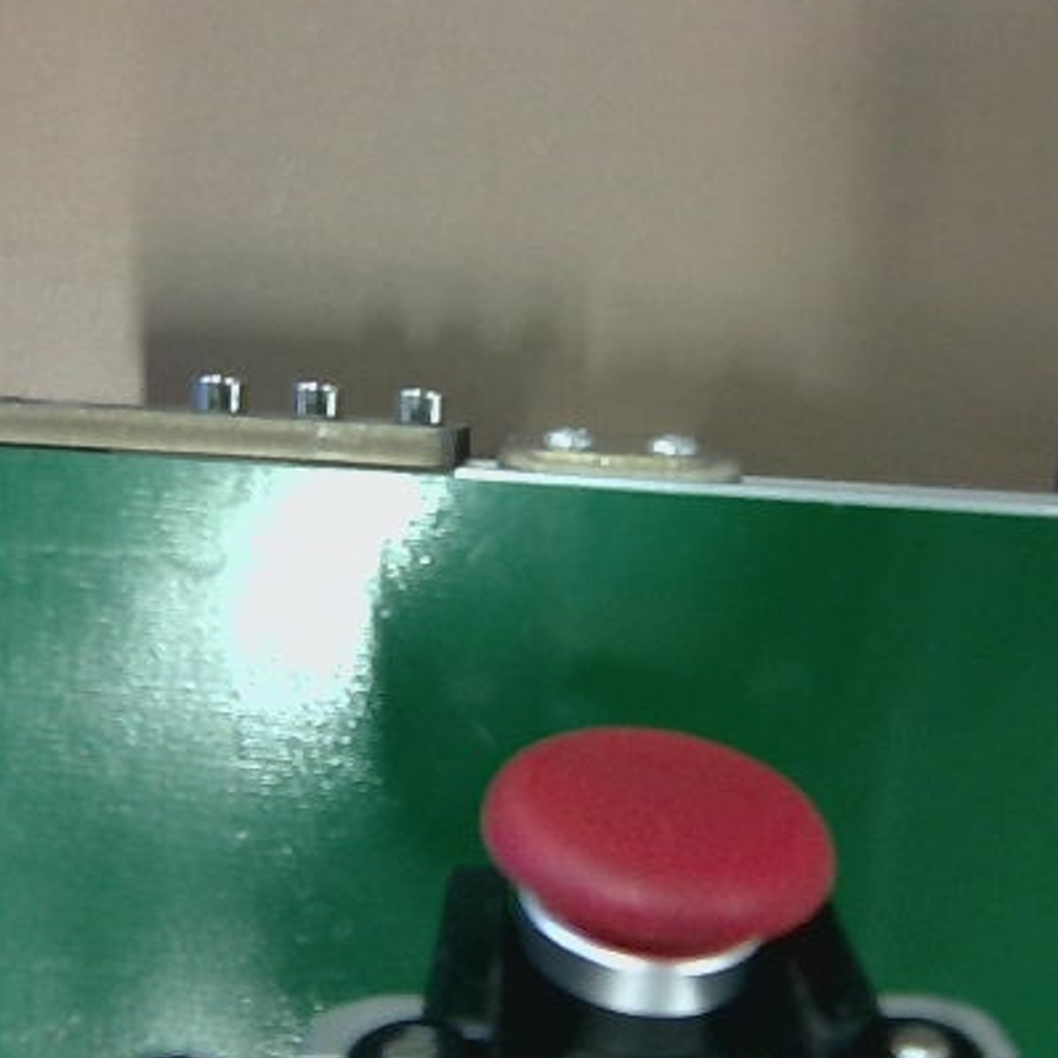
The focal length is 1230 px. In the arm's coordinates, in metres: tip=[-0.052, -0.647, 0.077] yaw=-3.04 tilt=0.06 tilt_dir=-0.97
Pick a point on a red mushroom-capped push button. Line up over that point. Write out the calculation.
Red mushroom-capped push button: at (657, 841)
Where the gripper would land: (632, 762)
Offset right in the picture: about 0.000 m
Offset up in the picture: about 0.025 m, after correcting for the viewing angle (in raw pixels, the point is below the landing spot)
Picture right, in the arm's axes = (cos(yaw), sin(yaw)) = (cos(-3.04), sin(-3.04)) = (-0.995, -0.101)
Picture up, in the arm's axes = (-sin(yaw), cos(yaw)) = (0.101, -0.995)
Move = offset right * picture right + offset up * picture up = 0.000 * (-0.995, -0.101) + 0.025 * (0.101, -0.995) = (0.003, -0.025) m
Target = tip + move = (-0.052, -0.647) + (0.003, -0.025) = (-0.049, -0.672) m
Length of the move = sqrt(0.003^2 + (-0.025)^2) = 0.025 m
Already lined up (within 0.02 m)? 0.025 >= 0.02, so no
